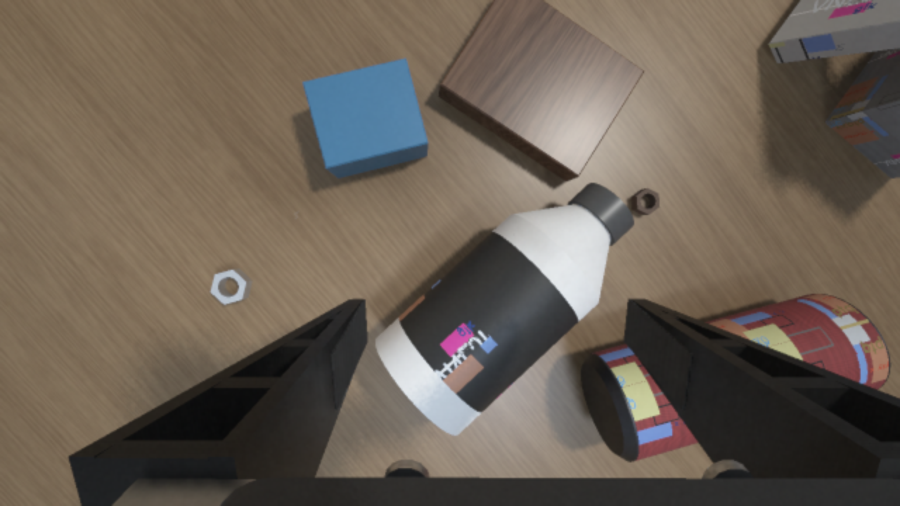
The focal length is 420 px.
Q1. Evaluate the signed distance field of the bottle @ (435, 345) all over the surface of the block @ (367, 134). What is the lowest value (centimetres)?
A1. 5

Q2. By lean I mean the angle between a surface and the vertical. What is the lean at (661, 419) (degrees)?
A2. 89

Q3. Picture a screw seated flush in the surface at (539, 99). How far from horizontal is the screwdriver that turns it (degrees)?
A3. 90

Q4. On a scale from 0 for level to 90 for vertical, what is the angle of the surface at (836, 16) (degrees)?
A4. 67

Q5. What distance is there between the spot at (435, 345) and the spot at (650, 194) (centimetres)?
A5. 15

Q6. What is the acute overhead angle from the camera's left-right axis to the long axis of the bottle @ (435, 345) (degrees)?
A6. 42

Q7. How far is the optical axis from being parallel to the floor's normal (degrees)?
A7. 5

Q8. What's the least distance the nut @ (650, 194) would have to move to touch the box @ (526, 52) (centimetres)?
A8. 4

